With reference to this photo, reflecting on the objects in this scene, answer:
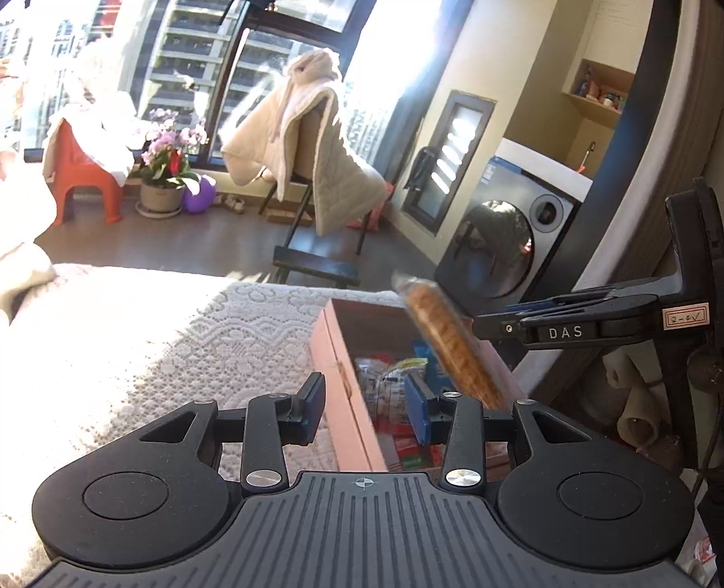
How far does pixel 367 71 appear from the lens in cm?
194.4

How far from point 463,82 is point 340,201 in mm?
1283

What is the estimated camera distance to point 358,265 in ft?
6.107

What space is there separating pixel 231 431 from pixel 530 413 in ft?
0.278

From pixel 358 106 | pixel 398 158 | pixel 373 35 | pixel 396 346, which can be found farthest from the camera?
pixel 398 158

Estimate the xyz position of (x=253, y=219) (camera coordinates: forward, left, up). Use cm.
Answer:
(188.1, 64.2, 45.8)

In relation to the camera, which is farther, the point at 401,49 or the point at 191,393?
the point at 401,49

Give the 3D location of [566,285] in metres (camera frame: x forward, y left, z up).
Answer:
(1.298, -0.897, 0.053)

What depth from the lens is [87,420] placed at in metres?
0.185

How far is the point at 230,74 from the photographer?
1.537 metres

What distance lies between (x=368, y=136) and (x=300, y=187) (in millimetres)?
971

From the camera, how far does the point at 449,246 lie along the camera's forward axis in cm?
196.6

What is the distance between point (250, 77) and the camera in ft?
5.559

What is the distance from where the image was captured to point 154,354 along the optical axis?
0.880 feet

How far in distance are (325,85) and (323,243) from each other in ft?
3.029

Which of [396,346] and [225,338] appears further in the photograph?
[396,346]

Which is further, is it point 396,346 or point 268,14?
point 268,14

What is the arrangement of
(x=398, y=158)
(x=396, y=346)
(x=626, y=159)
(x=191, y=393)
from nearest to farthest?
(x=191, y=393) < (x=396, y=346) < (x=626, y=159) < (x=398, y=158)

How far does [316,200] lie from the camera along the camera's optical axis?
1432 millimetres

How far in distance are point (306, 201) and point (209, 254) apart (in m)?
0.537

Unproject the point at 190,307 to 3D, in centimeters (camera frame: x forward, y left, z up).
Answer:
(33.8, 18.9, -1.1)

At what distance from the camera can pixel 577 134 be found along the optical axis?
174.5 cm

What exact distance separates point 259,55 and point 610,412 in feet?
9.077
